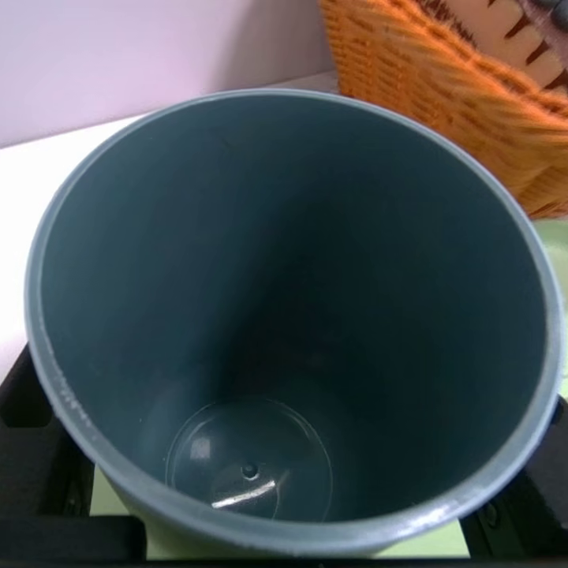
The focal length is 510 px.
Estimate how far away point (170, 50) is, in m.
0.28
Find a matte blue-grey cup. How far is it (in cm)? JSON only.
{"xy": [294, 310], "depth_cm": 12.5}
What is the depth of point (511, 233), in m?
0.07
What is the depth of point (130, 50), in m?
0.27
